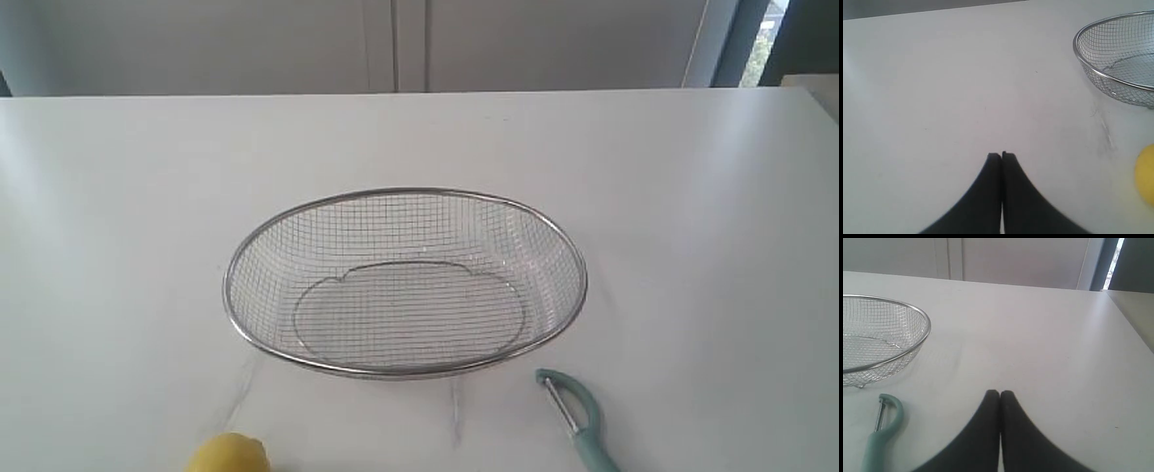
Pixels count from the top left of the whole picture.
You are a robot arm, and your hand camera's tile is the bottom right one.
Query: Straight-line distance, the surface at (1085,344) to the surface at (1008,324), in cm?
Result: ~16.2 centimeters
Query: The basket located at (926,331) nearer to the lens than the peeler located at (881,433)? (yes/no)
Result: No
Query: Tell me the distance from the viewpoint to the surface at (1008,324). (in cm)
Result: ~52.0 centimeters
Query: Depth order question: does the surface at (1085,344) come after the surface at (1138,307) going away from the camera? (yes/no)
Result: No
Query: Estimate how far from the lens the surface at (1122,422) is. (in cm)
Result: ~32.1 centimeters
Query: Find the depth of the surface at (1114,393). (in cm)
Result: ~36.5 centimeters
